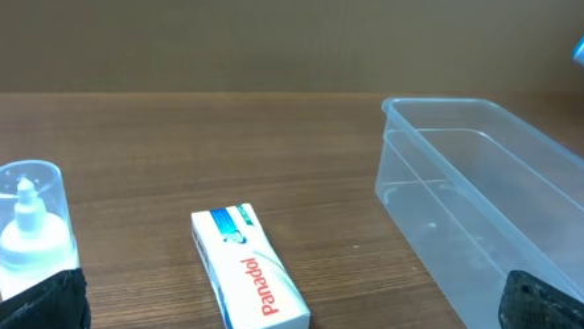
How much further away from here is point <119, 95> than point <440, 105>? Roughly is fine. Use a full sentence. Behind point <440, 105>, at a greater camera distance, sits point <119, 95>, by 155 mm.
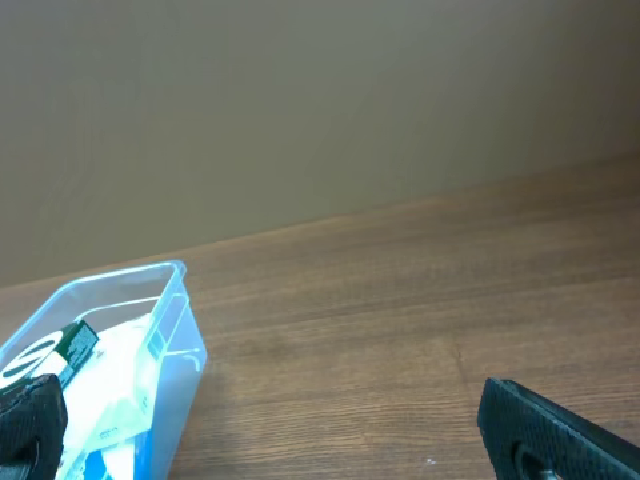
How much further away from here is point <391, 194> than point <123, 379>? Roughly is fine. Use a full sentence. Behind point <123, 379>, at a greater camera distance, sits point <391, 194>, by 337 mm.
